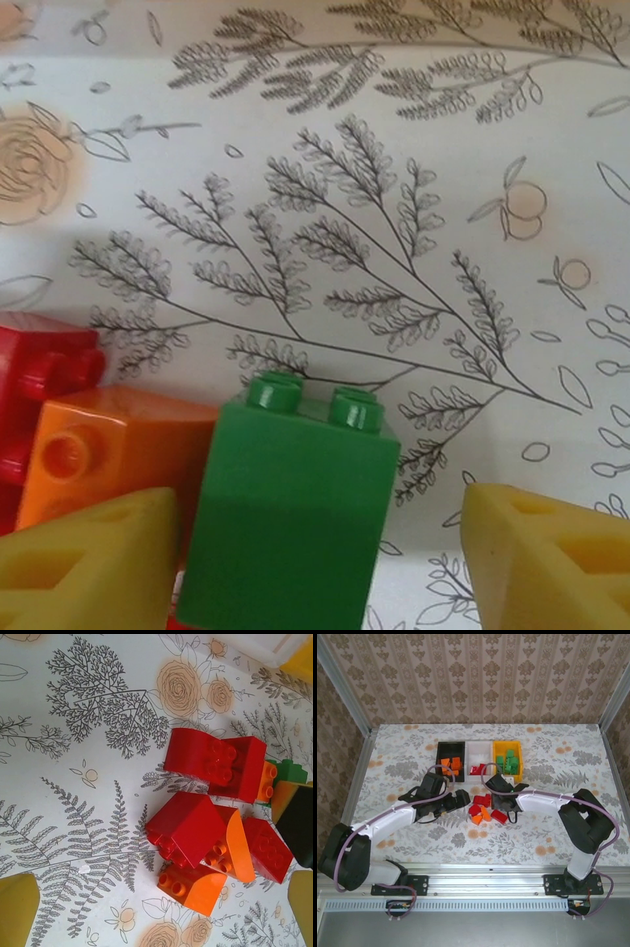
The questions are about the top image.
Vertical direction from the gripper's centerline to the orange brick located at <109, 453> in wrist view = up
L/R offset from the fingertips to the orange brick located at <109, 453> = 0.037 m to the left
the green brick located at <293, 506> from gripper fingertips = 0.010 m
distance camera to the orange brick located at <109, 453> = 0.089 m
